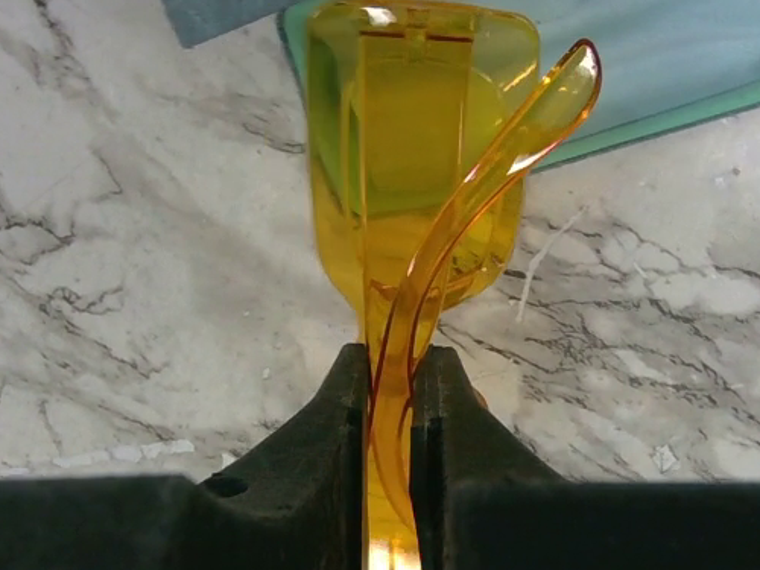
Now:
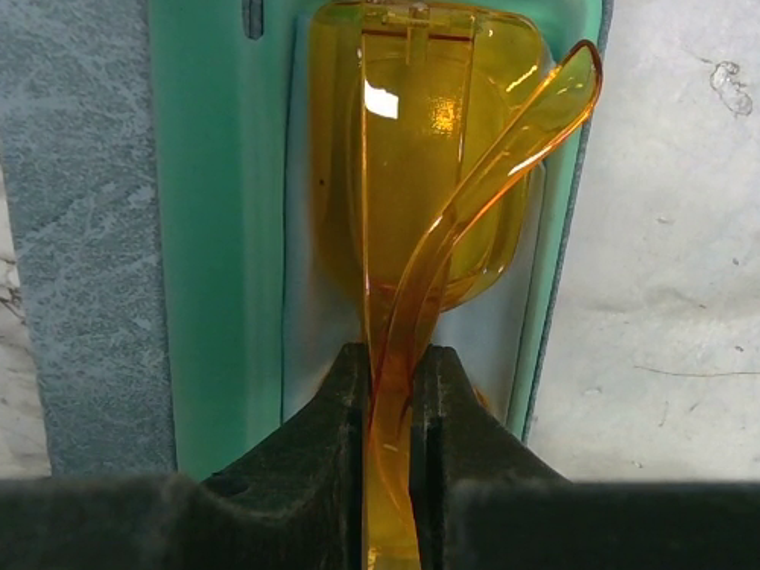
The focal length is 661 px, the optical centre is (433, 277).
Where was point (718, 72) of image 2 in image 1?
out of view
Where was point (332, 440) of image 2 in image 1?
on the gripper
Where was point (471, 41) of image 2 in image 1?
moved
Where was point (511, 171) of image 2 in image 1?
moved
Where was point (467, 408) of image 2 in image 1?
on the gripper
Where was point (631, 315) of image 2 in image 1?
out of view
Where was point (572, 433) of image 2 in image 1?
out of view
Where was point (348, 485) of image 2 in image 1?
on the gripper
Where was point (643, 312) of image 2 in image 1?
out of view
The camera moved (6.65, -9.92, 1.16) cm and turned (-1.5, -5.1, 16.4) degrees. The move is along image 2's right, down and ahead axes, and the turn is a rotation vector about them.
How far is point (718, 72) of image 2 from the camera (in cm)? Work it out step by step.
Match in image 1: out of view, so can't triangulate
Depth by eye ≈ 13.5 cm
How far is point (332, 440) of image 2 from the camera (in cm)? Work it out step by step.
Match in image 1: it moves with the camera, so can't triangulate
Depth by eye ≈ 9.0 cm
